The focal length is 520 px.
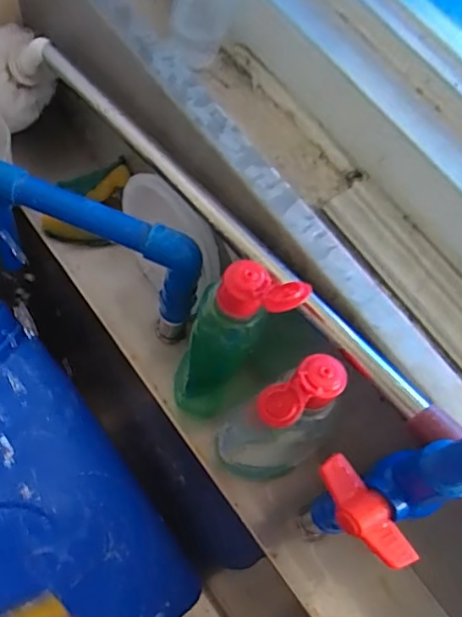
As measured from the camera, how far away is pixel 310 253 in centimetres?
34.9

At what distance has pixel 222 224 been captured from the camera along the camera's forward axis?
37.7cm

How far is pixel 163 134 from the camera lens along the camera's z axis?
0.415 meters

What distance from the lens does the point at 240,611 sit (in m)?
0.714

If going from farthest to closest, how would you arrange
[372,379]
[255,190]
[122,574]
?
[122,574]
[255,190]
[372,379]

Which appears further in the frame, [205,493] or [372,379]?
[205,493]

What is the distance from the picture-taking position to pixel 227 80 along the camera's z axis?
455 millimetres

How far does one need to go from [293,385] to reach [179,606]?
1.367ft

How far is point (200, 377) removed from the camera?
0.385 metres

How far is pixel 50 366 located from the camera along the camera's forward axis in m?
0.480

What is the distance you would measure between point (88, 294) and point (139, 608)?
1.152 ft

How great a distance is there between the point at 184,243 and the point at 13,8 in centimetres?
34.0

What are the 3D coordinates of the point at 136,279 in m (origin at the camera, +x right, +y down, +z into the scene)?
(-0.089, -0.022, 0.494)

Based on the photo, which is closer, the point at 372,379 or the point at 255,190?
the point at 372,379

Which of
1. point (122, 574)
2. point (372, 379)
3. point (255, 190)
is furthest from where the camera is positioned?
point (122, 574)

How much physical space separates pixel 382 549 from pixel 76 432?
0.302 meters

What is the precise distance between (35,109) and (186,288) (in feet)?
0.812

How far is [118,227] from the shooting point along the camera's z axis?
1.265 ft

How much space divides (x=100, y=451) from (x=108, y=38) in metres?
0.332

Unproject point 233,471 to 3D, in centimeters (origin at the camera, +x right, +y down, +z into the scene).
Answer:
(0.3, 13.3, 41.7)

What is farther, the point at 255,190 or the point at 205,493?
the point at 205,493

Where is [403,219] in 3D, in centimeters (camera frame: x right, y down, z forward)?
(10.8, -4.9, 41.1)

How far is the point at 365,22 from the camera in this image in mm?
427
